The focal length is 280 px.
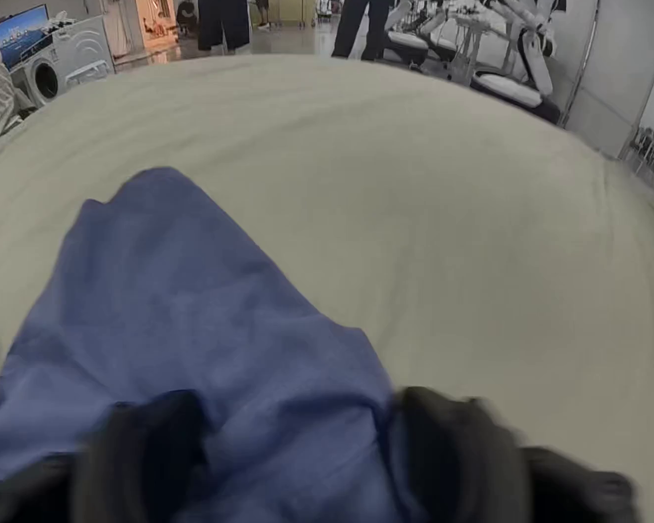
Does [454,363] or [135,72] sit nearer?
[454,363]

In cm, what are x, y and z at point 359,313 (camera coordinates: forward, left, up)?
(12.4, -1.5, -2.3)

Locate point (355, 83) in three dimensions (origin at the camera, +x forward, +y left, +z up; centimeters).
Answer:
(36.7, -4.8, 26.2)

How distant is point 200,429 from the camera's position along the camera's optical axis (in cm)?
7.8

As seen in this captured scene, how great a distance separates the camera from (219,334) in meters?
0.10

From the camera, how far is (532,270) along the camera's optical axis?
153mm

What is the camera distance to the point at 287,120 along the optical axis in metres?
0.25

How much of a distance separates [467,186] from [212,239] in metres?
0.19

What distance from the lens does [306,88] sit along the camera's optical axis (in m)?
0.33

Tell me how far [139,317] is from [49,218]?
155mm

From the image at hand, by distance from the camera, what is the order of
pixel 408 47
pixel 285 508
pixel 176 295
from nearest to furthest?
pixel 285 508, pixel 176 295, pixel 408 47

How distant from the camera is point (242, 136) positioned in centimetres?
22.5

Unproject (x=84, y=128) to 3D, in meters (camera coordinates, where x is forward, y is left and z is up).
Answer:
(0.261, 0.325, 0.189)

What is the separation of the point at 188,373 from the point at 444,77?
138.67 inches

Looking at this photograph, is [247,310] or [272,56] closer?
[247,310]

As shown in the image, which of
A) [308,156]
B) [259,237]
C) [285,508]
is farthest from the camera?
[308,156]

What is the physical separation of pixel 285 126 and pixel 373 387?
23.2 cm

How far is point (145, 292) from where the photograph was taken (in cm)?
11.0

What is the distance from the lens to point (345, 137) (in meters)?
0.23

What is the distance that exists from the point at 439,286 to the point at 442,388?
0.172ft

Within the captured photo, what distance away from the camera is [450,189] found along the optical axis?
0.20 metres

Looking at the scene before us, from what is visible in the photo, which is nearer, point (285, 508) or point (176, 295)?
point (285, 508)

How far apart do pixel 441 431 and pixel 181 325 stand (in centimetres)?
10.0
